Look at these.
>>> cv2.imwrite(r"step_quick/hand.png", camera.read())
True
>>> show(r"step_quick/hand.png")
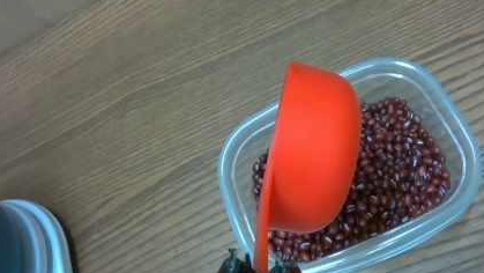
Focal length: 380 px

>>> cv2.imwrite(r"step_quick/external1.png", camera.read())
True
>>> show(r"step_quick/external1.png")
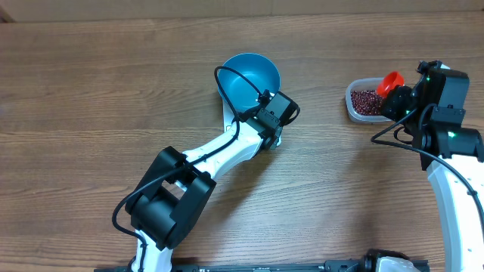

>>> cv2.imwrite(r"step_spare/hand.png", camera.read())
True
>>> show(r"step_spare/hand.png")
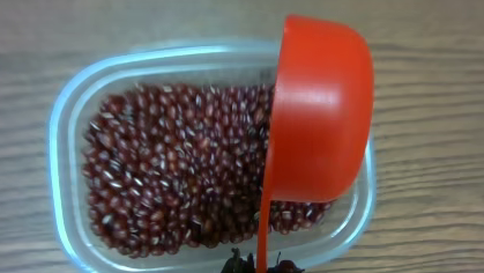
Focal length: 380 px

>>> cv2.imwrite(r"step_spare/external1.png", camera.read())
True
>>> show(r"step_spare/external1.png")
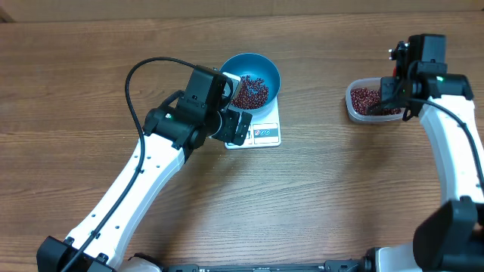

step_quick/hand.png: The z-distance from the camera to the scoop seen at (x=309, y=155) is 0.105 m.
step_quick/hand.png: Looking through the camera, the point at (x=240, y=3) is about 0.398 m away.
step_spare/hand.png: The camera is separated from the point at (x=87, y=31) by 0.254 m.
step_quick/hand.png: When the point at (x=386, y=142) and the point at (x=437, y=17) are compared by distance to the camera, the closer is the point at (x=386, y=142).
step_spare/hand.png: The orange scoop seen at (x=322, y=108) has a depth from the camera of 0.101 m.
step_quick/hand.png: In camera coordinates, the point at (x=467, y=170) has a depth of 0.207 m.
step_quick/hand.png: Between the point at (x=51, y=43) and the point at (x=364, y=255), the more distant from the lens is the point at (x=51, y=43).
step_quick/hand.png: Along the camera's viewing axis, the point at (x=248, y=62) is 0.371 m out.
